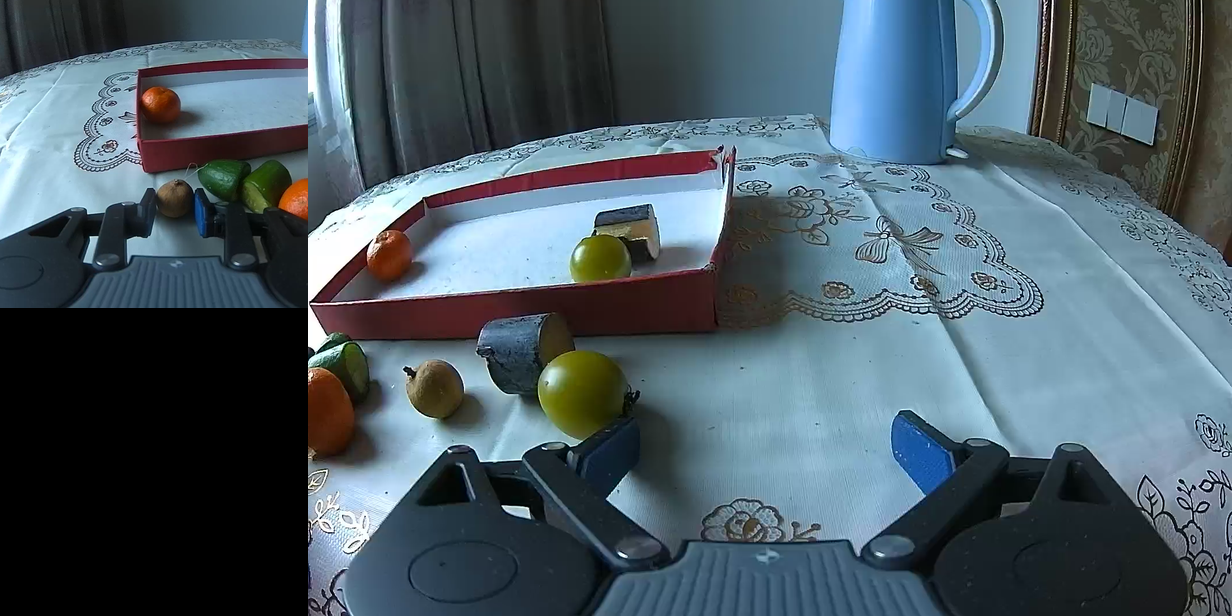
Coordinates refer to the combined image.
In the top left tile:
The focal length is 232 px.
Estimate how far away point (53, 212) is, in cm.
16.3
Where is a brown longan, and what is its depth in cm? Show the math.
Position in the image: (175, 198)
Endpoints: (175, 179), (175, 218)
Span in the image = 218 - 179 = 39 px
Actual span ~ 2.6 cm
Depth = focal length * actual span / span in the image = 232 * 2.6 / 39 = 15.5 cm
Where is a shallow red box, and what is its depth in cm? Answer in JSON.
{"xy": [244, 147], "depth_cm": 19.1}
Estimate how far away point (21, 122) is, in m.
0.300
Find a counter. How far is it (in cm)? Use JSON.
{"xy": [27, 132], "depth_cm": 27.1}
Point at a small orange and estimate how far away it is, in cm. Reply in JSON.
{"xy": [160, 104], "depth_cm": 24.0}
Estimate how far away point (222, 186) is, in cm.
15.6
